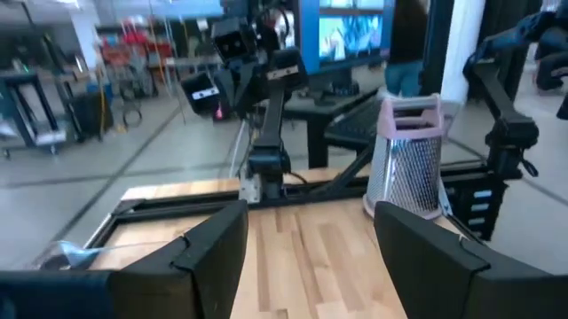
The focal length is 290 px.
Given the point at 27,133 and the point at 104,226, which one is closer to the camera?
the point at 104,226

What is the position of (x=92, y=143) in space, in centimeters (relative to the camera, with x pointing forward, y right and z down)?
(368.7, -250.9, -24.8)

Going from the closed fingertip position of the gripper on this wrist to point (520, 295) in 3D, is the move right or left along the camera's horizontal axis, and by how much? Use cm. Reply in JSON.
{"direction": "right", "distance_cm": 3.0}

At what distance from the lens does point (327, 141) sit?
37.89 inches

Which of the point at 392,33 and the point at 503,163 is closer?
the point at 503,163

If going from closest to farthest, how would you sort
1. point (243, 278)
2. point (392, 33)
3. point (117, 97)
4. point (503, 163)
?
1. point (243, 278)
2. point (503, 163)
3. point (392, 33)
4. point (117, 97)

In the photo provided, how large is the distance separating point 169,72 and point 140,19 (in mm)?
825

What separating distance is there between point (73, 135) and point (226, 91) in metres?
4.24

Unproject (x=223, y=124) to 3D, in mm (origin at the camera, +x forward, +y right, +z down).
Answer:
(4080, -898, -536)

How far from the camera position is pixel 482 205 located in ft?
2.39

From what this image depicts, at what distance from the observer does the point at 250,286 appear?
47.4cm

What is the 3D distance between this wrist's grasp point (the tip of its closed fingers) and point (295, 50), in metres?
0.35

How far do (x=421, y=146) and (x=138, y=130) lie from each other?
4.25 meters

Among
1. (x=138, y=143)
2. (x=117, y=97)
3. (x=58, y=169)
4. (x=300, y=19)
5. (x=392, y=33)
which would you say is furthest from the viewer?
(x=117, y=97)

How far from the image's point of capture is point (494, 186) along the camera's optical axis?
711mm

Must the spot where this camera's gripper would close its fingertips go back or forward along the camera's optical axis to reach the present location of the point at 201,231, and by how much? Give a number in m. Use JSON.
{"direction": "back", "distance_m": 0.032}

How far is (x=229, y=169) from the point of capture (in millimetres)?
2813

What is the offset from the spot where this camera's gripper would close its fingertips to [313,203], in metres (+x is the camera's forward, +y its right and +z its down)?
(0.578, 0.055, 0.079)

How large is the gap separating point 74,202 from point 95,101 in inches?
80.84

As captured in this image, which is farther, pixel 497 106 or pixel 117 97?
pixel 117 97

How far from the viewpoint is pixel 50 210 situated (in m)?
2.31

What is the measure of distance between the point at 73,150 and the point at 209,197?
12.121 ft

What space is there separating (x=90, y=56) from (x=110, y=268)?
468.8cm

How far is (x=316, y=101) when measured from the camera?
3.357 ft

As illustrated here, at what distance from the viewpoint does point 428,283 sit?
0.242ft

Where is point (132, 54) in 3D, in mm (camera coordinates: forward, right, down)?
(4352, -2350, -1648)

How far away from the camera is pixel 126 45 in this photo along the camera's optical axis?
168.83 inches
